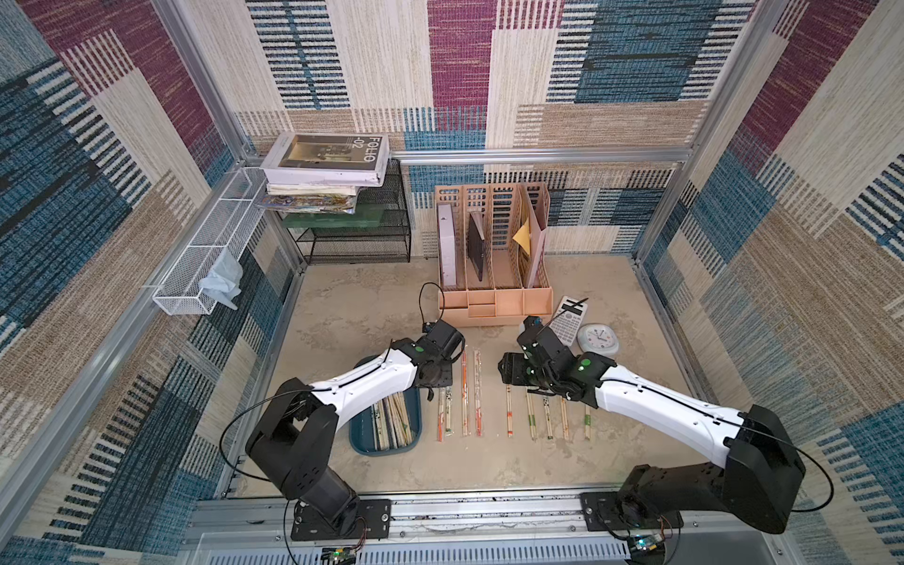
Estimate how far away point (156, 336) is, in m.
0.682
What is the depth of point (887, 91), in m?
0.544
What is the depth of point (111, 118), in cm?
59.4
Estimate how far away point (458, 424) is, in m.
0.872
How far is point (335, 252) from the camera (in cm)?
124.4
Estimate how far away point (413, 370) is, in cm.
60.2
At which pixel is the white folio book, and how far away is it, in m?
(350, 160), 0.847 m
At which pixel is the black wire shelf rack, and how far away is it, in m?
(391, 243), 1.222 m
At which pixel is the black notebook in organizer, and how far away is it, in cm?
(475, 226), 107.0 cm
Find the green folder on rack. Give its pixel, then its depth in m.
(366, 216), 1.036 m
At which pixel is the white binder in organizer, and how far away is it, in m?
(446, 224), 1.039 m
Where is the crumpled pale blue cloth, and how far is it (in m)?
(223, 282), 0.676 m
